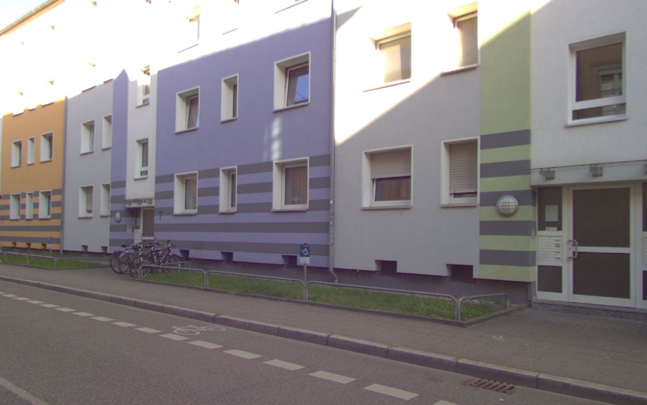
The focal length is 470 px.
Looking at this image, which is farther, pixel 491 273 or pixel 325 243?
pixel 325 243

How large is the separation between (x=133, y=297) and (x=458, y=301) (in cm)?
677

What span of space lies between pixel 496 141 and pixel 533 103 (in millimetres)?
890

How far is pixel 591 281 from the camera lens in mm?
8931

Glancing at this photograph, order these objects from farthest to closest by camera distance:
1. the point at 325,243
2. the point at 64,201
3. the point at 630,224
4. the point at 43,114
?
the point at 43,114 → the point at 64,201 → the point at 325,243 → the point at 630,224

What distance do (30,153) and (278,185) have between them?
17325mm

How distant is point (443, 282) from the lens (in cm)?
1018

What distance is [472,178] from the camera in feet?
33.1

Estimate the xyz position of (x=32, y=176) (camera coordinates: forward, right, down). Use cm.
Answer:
(2272, -1473, -129)

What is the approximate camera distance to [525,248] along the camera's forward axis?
912cm

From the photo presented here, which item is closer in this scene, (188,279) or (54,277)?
(188,279)

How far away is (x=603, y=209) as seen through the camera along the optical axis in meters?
8.81

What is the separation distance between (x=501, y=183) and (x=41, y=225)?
21226 millimetres

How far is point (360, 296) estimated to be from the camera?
31.9ft

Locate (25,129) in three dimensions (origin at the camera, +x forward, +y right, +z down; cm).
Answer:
(2344, -1551, -373)

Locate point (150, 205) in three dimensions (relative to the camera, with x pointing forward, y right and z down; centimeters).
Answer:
(1670, -632, 9)

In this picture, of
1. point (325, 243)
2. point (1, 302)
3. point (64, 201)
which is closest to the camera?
point (1, 302)

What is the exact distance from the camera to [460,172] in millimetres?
10282

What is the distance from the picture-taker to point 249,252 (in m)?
13.4

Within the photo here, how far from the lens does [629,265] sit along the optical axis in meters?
8.56

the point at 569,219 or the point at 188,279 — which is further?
the point at 188,279

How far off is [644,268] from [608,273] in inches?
20.5

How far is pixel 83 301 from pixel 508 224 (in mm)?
9167
